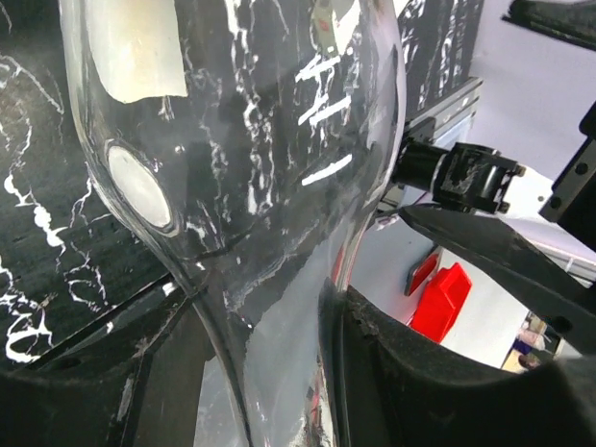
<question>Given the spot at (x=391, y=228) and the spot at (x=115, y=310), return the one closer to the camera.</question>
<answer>spot at (x=115, y=310)</answer>
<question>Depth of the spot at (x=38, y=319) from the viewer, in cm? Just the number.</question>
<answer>24.9</answer>
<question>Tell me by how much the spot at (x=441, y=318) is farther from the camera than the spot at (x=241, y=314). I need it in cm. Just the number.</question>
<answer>95.4</answer>
